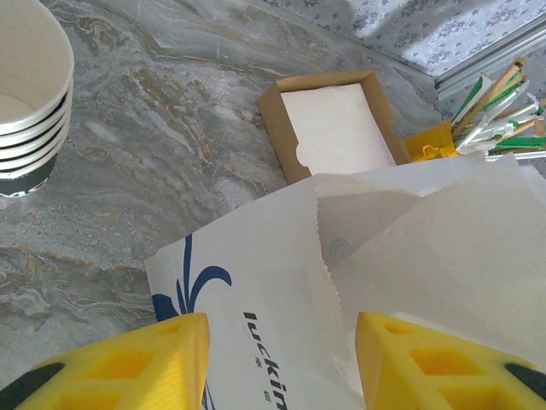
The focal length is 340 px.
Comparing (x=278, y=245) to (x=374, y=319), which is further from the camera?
(x=278, y=245)

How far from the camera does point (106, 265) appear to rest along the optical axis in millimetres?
329

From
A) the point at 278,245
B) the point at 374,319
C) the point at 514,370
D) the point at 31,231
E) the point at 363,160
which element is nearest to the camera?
the point at 514,370

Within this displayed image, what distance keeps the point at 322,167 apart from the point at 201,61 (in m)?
0.218

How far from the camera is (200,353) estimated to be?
0.086 m

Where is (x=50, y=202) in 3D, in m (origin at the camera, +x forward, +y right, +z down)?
(0.316, -0.216, -0.003)

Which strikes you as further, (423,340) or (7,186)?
(7,186)

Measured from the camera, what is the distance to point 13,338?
0.917 ft

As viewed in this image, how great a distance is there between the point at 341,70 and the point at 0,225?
53.8 centimetres

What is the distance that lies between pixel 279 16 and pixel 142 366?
587 millimetres

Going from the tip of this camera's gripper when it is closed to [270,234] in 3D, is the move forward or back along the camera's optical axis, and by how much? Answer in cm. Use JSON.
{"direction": "forward", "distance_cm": 3.7}

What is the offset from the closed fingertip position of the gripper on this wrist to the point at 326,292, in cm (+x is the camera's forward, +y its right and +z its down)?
(1.1, 1.4, -0.8)

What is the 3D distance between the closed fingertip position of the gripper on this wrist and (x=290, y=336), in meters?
0.041

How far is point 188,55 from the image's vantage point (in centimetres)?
43.6

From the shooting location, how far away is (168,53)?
0.420 meters

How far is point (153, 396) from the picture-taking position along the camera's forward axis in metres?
0.056

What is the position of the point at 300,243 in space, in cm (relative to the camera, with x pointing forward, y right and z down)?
(11.2, 0.8, 1.3)

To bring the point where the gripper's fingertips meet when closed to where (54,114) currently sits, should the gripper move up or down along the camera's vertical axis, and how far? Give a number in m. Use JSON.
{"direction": "up", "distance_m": 0.086}

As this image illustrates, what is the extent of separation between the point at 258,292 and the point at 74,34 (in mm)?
380

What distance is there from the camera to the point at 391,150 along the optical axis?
568 millimetres

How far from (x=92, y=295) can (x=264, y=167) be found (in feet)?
0.827

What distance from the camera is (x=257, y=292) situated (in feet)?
0.483

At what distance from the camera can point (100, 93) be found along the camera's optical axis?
364mm

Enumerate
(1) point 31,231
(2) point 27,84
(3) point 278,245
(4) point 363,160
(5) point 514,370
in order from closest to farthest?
(5) point 514,370, (3) point 278,245, (2) point 27,84, (1) point 31,231, (4) point 363,160

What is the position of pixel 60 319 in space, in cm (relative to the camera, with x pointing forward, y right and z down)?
(30.0, -19.6, 10.3)

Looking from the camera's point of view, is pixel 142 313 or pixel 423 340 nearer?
pixel 423 340

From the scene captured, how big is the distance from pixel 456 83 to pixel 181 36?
662 millimetres
